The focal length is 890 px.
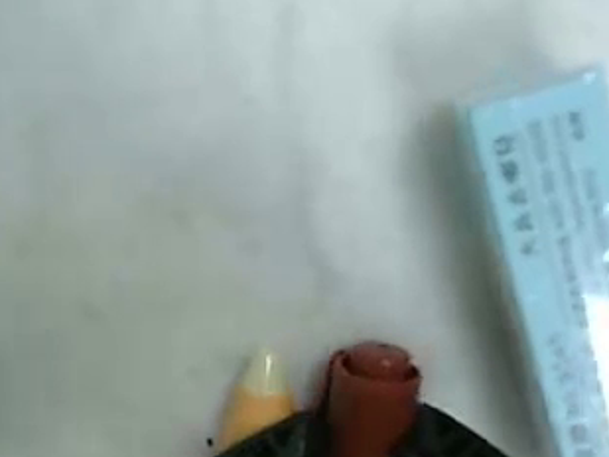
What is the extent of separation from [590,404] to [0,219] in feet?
0.272

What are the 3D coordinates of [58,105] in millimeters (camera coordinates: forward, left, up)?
(123, 32, 16)

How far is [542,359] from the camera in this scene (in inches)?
4.11

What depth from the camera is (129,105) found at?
12.1 centimetres

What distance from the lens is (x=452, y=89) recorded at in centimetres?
11.4

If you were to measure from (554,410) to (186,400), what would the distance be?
0.053 metres

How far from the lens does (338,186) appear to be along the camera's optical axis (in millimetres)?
119

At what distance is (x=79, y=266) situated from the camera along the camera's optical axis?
0.127 m

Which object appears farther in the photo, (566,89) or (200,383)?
(200,383)

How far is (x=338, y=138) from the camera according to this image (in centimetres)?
11.8

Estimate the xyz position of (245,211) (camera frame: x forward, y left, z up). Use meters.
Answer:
(0.122, 0.008, 0.002)

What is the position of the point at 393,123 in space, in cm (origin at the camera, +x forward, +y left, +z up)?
(11.6, -1.2, 1.4)

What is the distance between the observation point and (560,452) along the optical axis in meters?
0.107

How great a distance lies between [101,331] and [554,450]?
0.213 ft

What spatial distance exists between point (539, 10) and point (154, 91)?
0.165 ft

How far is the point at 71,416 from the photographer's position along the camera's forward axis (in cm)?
13.2

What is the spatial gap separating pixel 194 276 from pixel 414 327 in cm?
3.1

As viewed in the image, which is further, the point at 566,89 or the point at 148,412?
the point at 148,412

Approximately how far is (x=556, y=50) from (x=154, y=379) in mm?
71

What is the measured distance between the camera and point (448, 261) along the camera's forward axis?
119 millimetres

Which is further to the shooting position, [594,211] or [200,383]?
[200,383]
